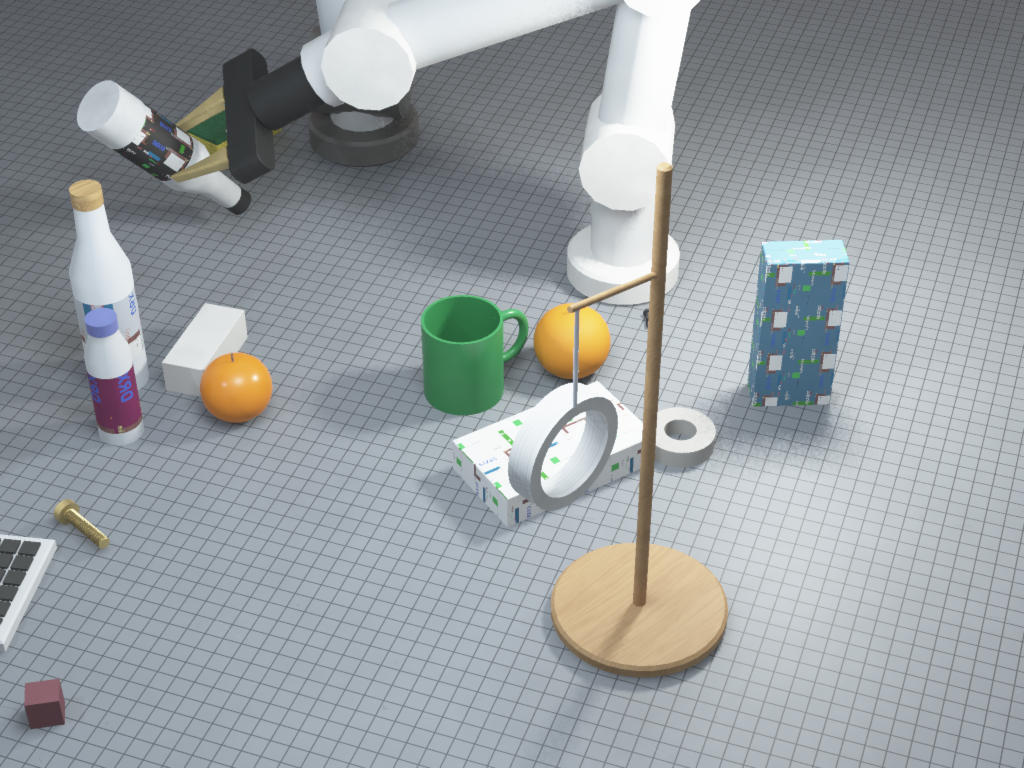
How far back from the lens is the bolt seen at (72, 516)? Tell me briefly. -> Close to 1.64 meters.
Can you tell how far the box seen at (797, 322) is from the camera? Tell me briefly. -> Roughly 1.72 meters.
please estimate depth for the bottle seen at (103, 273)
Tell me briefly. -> I'd say 1.72 meters.
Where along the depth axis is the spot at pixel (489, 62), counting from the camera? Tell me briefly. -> Maybe 2.35 meters.
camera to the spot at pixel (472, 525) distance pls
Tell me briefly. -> Close to 1.66 meters.
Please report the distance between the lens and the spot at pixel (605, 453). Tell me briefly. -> I'd estimate 1.40 meters.
